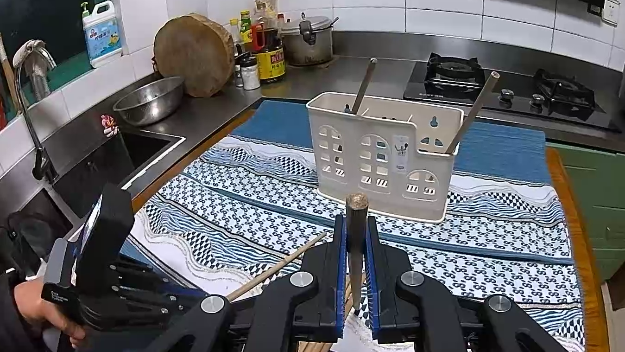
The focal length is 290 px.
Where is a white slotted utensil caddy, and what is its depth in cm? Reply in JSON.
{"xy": [387, 152], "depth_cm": 33.9}
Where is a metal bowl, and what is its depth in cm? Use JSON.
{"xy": [149, 104], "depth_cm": 71.7}
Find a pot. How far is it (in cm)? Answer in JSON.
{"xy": [306, 41], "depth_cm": 97.5}
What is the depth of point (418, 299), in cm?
7.2
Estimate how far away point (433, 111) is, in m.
0.352
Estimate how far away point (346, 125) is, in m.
0.345
